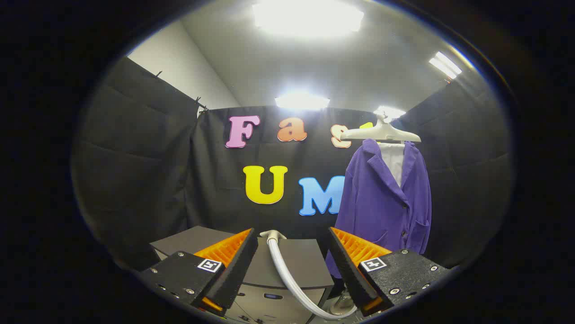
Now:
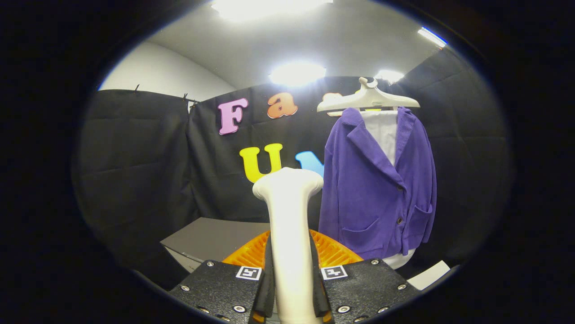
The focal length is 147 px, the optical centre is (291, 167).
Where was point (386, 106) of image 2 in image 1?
[395, 140]
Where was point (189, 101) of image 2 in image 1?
[200, 107]
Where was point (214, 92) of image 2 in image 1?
[224, 105]
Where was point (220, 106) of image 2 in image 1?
[231, 118]
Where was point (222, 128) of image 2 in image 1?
[229, 140]
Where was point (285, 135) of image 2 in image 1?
[291, 159]
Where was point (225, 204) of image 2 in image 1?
[218, 218]
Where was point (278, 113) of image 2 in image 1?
[288, 137]
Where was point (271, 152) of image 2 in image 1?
[275, 174]
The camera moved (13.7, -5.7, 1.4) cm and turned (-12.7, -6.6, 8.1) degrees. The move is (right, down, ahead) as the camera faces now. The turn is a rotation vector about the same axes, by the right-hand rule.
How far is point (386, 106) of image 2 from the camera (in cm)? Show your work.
Match in image 1: (395, 140)
Lens distortion: too large to triangulate
Depth by eye: about 37.8 cm
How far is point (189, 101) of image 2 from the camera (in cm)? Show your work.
Match in image 1: (200, 107)
Lens distortion: too large to triangulate
Depth by eye: about 101.4 cm
